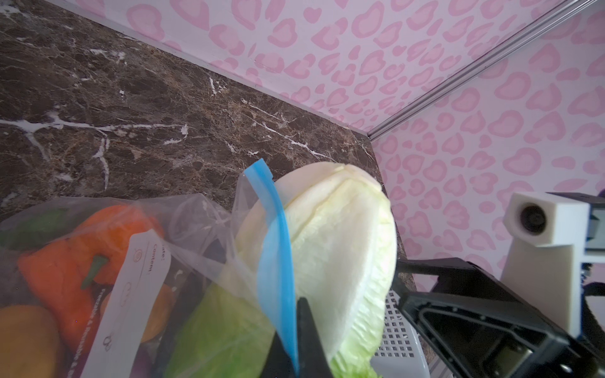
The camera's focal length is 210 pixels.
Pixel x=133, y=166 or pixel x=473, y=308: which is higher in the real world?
It's pixel x=473, y=308.
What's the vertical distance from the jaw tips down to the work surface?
The drop is 10.2 inches.
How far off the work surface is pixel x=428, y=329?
Its height is 10.4 inches.
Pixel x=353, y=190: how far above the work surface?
Its height is 11.4 inches.
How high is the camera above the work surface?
It's 13.5 inches up.
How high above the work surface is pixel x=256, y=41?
Its height is 3.1 inches.
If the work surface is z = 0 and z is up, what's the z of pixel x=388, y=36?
It's 9.8 inches up.
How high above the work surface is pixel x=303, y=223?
Its height is 10.9 inches.
